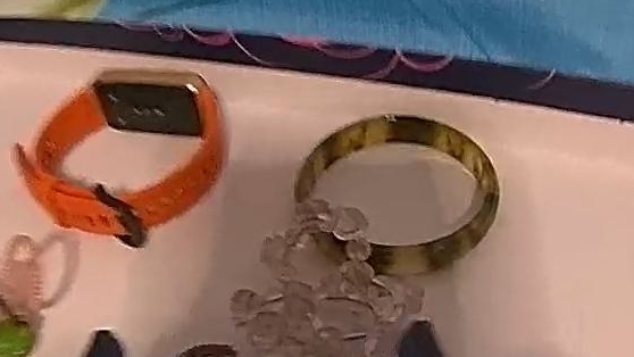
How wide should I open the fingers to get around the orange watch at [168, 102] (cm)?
approximately 6.7 cm

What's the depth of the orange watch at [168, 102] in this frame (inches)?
approximately 9.3 in

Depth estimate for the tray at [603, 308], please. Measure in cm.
approximately 17.0 cm

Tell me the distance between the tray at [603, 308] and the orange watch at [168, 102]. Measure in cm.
approximately 15.3 cm

